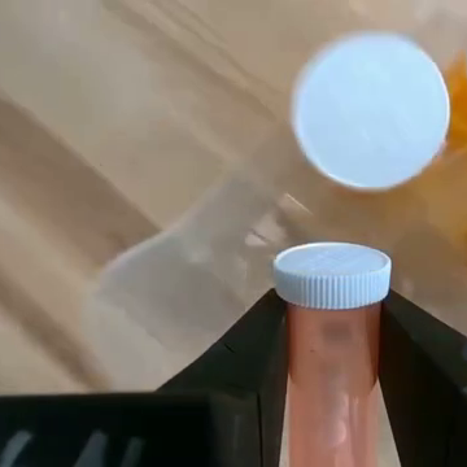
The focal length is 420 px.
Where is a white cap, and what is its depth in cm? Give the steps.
Location: (371, 110)
Opposite edges: (292, 110), (449, 110)
Apparent size = 449 - 292 = 157 px
Physical size ≈ 4.3 cm
Distance = focal length · physical size / apparent size = 420 · 4.3 / 157 = 11.5 cm
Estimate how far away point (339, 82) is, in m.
0.116
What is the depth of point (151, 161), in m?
0.195
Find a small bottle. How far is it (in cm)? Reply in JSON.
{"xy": [331, 274], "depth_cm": 8.9}
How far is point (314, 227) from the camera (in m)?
0.189
